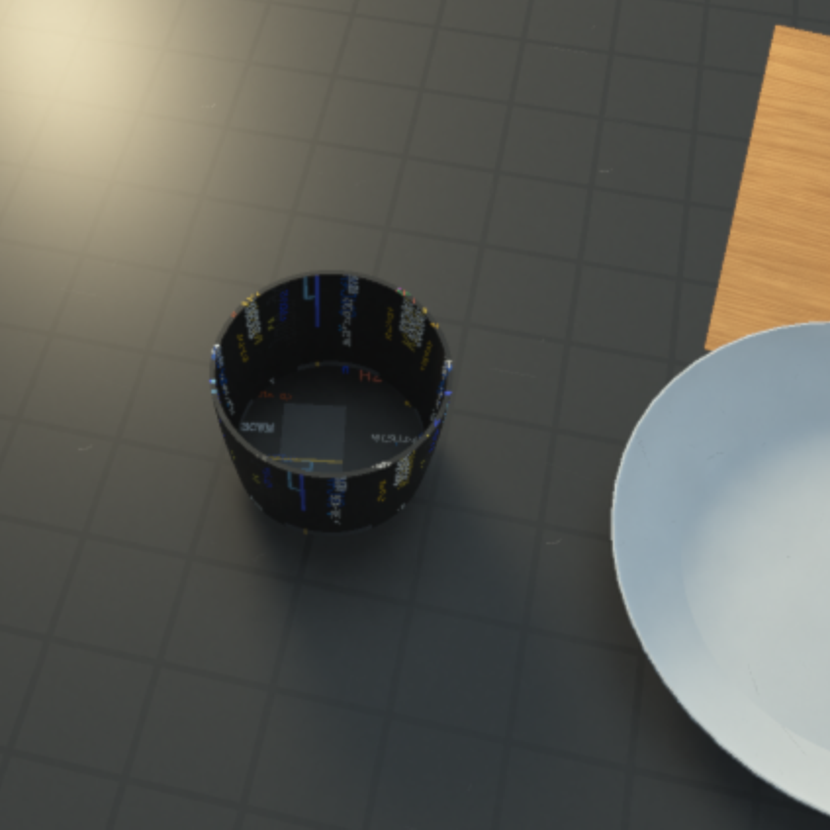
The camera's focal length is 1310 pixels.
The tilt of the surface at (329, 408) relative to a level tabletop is 0°.
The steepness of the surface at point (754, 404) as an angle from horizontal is 29°.
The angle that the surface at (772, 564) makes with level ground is 0°.
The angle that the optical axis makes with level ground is 60°.
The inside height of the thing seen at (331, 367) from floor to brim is 79 mm.
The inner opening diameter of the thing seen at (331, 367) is 115 mm.
